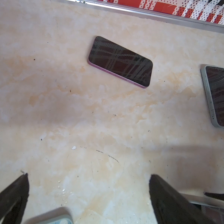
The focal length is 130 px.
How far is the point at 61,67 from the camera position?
0.244m

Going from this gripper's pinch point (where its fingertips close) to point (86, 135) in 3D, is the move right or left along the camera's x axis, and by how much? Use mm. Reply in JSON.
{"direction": "left", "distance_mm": 31}

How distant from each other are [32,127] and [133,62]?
24.7 cm

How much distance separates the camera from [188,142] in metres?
0.305

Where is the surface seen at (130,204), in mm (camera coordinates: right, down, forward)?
(30, 150, 231)

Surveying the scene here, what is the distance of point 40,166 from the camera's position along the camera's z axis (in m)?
0.191

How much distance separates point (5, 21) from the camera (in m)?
0.224

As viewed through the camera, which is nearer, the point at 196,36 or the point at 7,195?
the point at 7,195

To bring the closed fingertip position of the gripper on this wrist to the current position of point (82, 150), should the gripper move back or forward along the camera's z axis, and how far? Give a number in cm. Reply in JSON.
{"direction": "forward", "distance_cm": 12.9}

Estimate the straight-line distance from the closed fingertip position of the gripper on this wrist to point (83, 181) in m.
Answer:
0.137

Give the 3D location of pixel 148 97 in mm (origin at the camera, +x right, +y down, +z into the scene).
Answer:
(76, -31, 298)

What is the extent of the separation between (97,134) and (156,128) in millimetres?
128

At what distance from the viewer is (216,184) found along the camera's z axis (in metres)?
0.302

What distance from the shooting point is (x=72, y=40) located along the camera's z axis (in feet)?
0.880

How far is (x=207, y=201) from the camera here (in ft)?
0.935

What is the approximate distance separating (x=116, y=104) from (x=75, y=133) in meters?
0.102

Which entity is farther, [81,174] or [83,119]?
[83,119]

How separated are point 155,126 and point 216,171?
0.156 metres

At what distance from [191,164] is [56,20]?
16.18 inches

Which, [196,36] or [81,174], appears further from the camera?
[196,36]

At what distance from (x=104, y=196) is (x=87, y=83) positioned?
198 mm

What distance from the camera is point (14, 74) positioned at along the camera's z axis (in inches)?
8.18

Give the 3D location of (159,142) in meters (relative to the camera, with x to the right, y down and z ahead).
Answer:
(0.092, 0.058, 0.280)

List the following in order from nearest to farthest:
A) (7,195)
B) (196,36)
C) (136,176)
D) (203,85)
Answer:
(7,195) < (136,176) < (203,85) < (196,36)

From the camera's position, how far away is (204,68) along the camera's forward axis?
0.363 metres

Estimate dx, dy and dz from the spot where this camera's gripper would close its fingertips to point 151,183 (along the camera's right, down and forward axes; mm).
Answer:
(46, 0, 9)

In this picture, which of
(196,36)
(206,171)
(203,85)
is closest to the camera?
(206,171)
